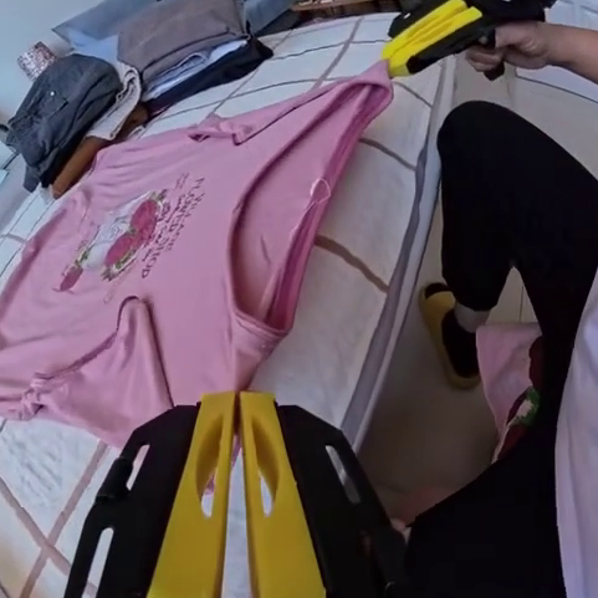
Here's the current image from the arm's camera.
- Estimate the camera's range to the spot at pixel 465,195.
- About 54.6 cm.
- Estimate the distance between the camera and the spot at pixel 474,587.
- About 21.5 cm.
- how far is it the spot at pixel 96,219 to the spot at pixel 80,289
- About 17.7 cm.
- Camera-to-spot at pixel 20,190 range?
- About 101.4 cm.
- Distance, the spot at pixel 368,132 to the spot at pixel 20,190?
- About 122.6 cm.
- What's the depth of the spot at pixel 368,132 in this frame?
- About 47.3 cm.
- Check the photo: how much farther is the spot at pixel 178,118 than the spot at pixel 80,289?
- About 28.2 cm.
